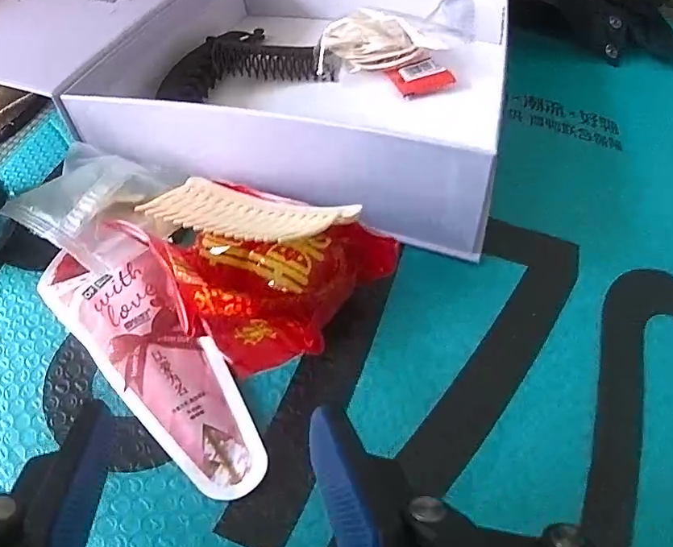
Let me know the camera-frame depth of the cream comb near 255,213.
20.2 cm
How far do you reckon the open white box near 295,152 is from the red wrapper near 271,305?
7.1 cm
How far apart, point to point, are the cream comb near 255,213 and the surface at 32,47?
19.7 cm
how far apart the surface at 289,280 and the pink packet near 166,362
6.0 cm
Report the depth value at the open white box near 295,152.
20.6 cm
